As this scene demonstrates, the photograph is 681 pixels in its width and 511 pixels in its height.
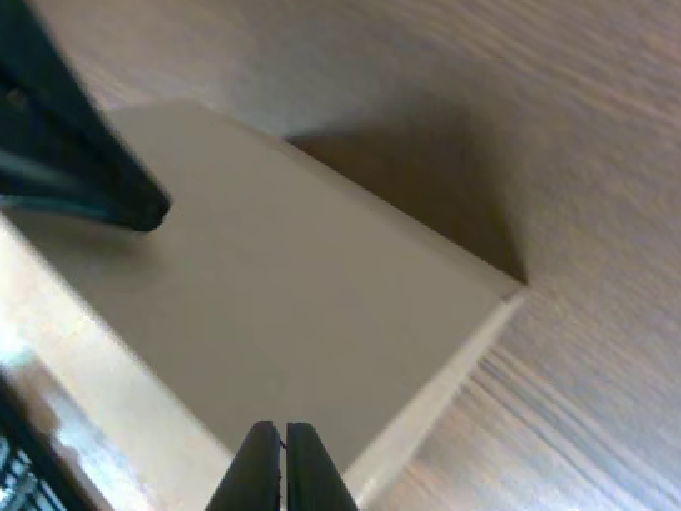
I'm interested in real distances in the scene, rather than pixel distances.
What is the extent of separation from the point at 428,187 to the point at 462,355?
0.155 meters

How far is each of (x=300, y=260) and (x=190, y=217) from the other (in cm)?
4.7

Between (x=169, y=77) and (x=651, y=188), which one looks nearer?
(x=651, y=188)

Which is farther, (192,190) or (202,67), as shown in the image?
(202,67)

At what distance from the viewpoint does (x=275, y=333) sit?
171 millimetres

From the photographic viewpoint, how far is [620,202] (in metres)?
0.299

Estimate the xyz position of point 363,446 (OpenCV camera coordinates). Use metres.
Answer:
(0.006, 0.051, 0.146)

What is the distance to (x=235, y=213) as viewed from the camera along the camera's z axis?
9.05 inches

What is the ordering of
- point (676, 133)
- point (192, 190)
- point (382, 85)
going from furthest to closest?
point (382, 85)
point (676, 133)
point (192, 190)

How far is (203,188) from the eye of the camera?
239 mm

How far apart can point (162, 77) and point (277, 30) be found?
4.41 inches

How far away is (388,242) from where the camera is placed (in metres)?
0.268

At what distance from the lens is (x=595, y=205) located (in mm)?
304

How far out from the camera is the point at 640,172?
0.295m

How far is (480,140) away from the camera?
32.7cm

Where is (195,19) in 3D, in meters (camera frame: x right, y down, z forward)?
(-0.115, -0.187, 0.413)

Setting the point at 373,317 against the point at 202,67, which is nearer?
the point at 373,317

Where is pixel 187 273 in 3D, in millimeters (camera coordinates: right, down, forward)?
(-52, 6, 180)

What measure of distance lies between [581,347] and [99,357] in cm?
25.5

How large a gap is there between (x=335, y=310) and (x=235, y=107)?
0.833 ft

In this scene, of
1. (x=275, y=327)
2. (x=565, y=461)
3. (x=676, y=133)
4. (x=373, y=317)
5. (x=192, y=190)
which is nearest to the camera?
(x=275, y=327)

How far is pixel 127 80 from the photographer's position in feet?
1.460

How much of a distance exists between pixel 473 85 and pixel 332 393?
0.769 feet
